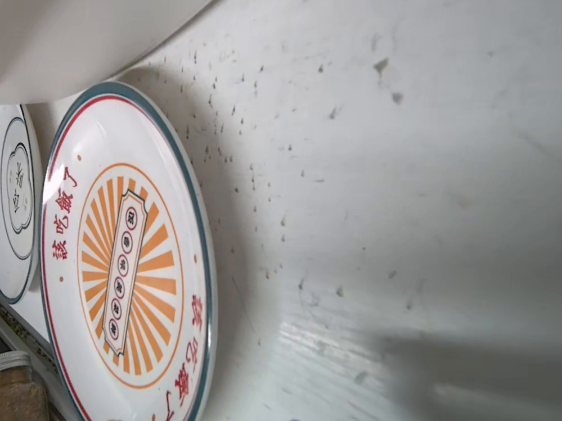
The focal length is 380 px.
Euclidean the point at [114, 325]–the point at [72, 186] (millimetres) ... 87
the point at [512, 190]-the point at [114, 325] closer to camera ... point at [512, 190]
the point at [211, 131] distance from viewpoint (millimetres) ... 150
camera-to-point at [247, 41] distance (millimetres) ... 137
